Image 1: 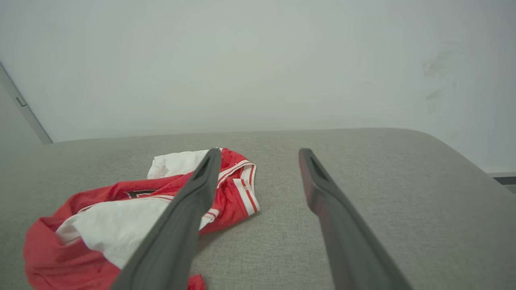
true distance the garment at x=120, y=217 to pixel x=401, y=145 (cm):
46.7
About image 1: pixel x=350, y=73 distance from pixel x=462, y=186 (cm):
38.3
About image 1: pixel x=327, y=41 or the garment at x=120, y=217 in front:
garment at x=120, y=217
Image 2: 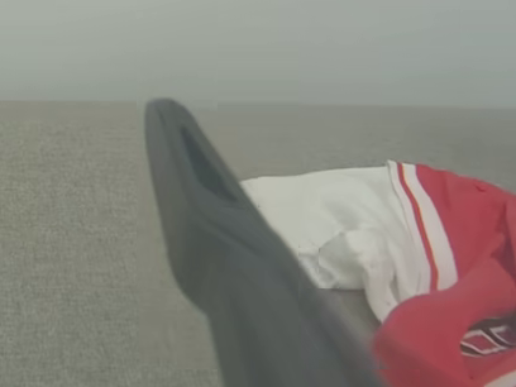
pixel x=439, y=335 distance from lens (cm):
26.4
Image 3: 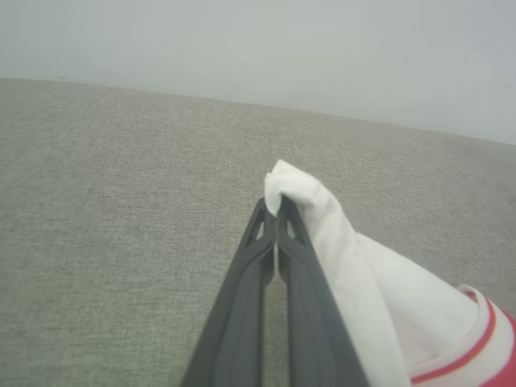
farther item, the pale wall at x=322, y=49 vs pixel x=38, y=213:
pale wall at x=322, y=49
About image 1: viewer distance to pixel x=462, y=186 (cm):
28.1
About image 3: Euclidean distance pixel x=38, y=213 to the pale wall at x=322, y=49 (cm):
46.6
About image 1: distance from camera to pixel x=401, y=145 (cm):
38.4
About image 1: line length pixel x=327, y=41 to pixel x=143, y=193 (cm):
54.6
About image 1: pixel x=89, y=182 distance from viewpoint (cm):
34.6
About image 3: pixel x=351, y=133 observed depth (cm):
32.1
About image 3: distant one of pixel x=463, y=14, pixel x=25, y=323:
pixel x=463, y=14
